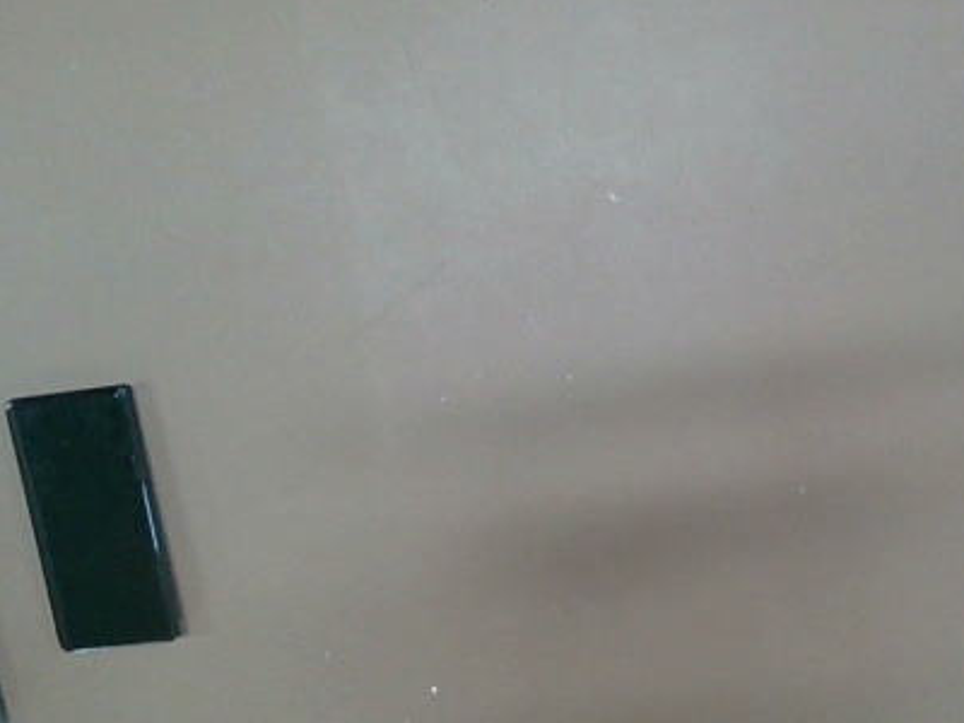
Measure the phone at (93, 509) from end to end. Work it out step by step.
Actual size ≈ 15.6 cm
Edge pixels: (67, 395), (124, 644)
Size in the image = √((124 - 67)² + (644 - 395)²) = 255 px
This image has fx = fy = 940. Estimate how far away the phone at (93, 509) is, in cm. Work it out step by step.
Depth = focal length × actual size / size in the image = 940 × 15.6 / 255 = 57.5 cm
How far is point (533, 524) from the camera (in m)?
0.559
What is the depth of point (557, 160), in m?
0.521
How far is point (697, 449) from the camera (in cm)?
55.1
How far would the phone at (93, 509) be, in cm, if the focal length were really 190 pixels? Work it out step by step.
Depth = focal length × actual size / size in the image = 190 × 15.6 / 255 = 11.6 cm
